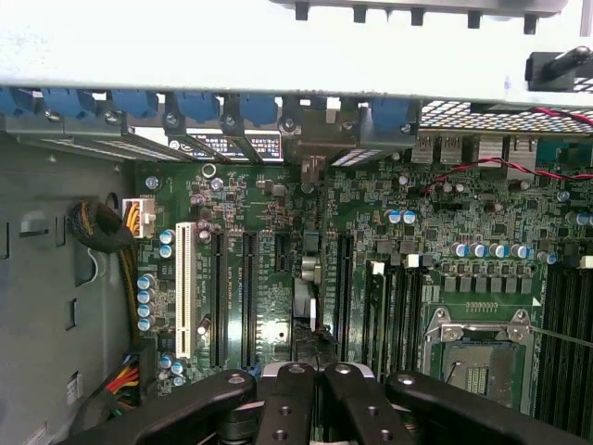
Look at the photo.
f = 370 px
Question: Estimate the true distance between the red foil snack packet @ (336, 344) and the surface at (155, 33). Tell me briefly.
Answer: I don't see any red foil snack packet in this image.

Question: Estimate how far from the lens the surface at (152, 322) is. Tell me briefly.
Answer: Somewhere near 23.7 cm.

